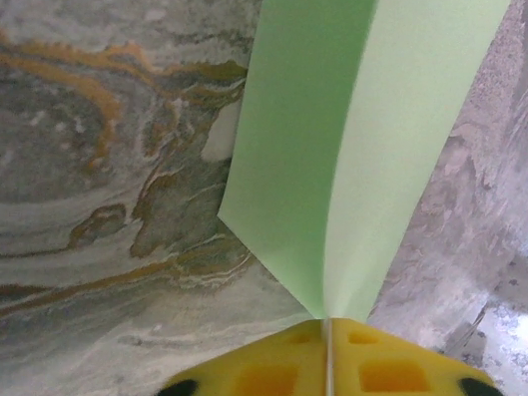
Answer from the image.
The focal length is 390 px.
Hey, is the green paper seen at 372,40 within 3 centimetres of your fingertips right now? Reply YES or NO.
NO
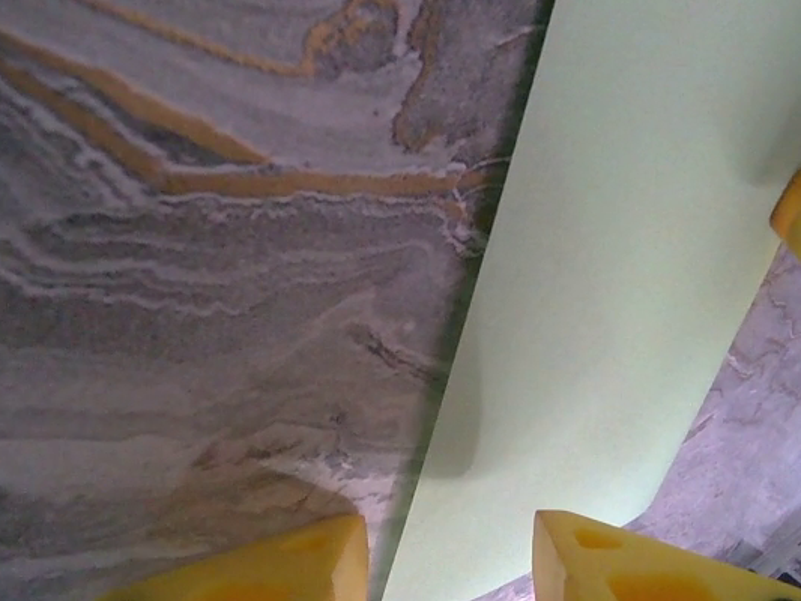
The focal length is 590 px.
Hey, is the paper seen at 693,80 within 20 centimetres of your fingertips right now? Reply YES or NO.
YES
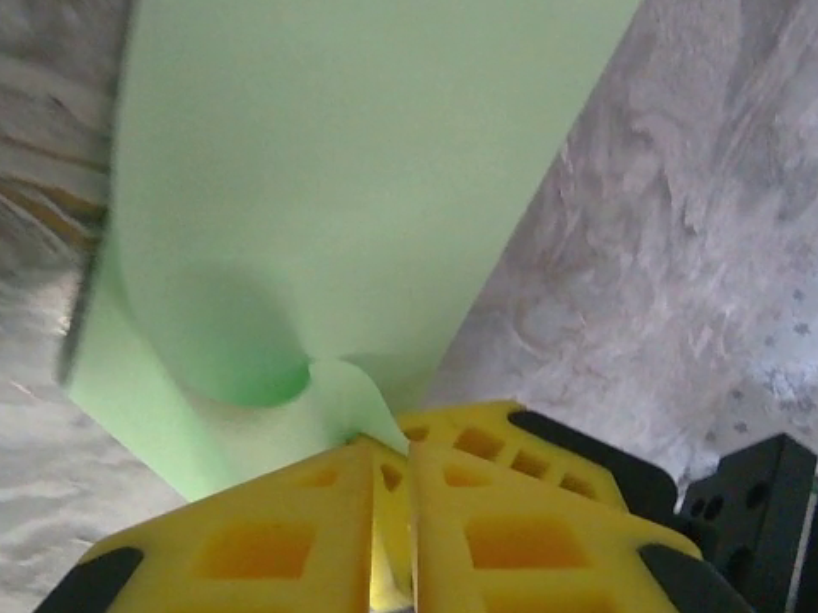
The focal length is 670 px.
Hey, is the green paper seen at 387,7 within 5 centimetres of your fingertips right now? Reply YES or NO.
NO
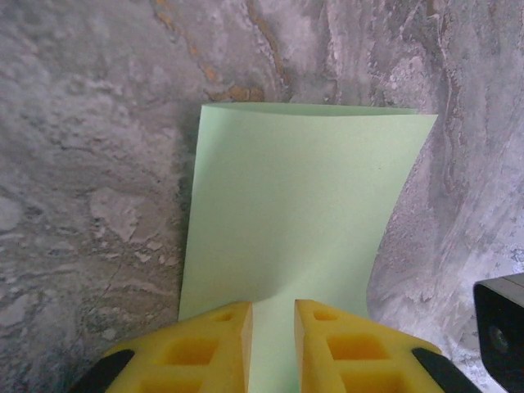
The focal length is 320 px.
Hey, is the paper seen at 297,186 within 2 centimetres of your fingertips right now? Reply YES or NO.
NO
